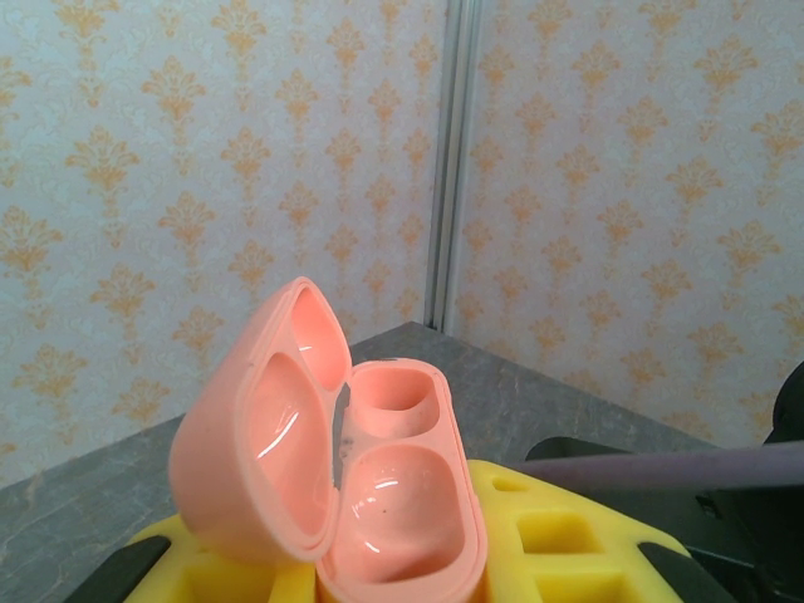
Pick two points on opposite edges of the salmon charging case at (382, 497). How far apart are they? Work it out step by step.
True size ≈ 4.0 cm
Edges: (210, 381), (484, 566)
Size in the image = √((484 − 210)² + (566 − 381)²) = 331 px
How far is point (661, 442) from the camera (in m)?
0.562
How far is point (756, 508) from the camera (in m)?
0.142
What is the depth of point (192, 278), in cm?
53.0
